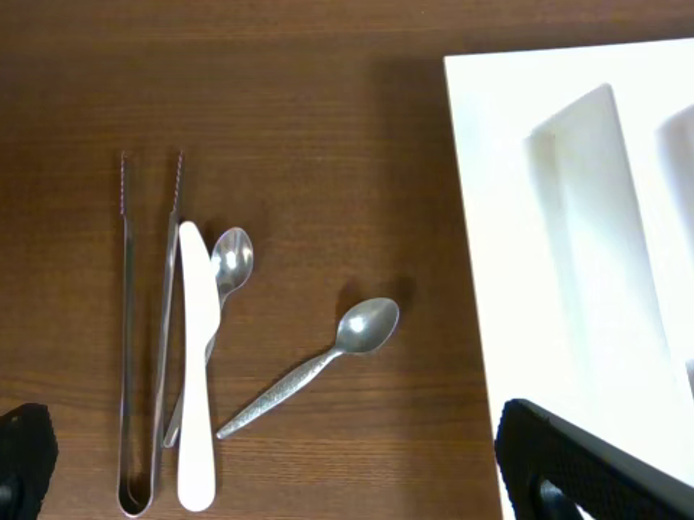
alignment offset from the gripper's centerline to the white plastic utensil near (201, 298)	left by 4.9 centimetres and down by 8.1 centimetres
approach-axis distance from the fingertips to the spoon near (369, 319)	16.4 centimetres
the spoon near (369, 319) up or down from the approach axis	down
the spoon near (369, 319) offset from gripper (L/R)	right by 5.4 centimetres
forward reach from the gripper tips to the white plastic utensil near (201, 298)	18.8 centimetres
